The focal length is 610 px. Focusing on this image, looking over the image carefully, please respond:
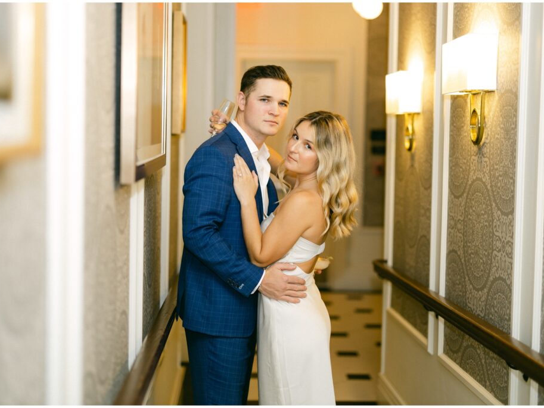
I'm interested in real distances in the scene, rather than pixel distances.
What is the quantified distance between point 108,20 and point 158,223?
4.50 ft

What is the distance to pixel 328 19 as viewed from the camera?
6.77 metres

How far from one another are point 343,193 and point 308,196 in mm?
141

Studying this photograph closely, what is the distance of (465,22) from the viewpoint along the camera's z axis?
268 centimetres

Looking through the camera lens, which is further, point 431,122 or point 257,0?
point 257,0

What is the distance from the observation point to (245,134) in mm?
2505

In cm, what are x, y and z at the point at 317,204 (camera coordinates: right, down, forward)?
(18, 0, 242)

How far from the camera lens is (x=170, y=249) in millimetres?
3318

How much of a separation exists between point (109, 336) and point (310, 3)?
19.7ft

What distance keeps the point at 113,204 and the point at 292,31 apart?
221 inches

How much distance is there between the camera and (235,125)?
249cm

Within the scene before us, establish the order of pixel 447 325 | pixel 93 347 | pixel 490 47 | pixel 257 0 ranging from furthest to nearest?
1. pixel 257 0
2. pixel 447 325
3. pixel 490 47
4. pixel 93 347

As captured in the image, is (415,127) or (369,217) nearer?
(415,127)

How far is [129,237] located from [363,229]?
5426mm

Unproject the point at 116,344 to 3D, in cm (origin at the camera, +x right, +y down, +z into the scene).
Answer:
(-41, 38, 162)

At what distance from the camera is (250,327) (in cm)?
239

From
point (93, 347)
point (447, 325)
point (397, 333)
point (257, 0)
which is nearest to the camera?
point (93, 347)

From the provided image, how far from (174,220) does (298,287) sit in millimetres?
1472

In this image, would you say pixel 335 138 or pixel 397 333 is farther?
pixel 397 333

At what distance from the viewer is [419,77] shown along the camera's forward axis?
3.34m

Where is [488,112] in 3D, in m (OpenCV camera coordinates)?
(0.87, -0.37, 2.47)

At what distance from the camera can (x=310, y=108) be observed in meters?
6.85

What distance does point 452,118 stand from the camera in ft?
9.43
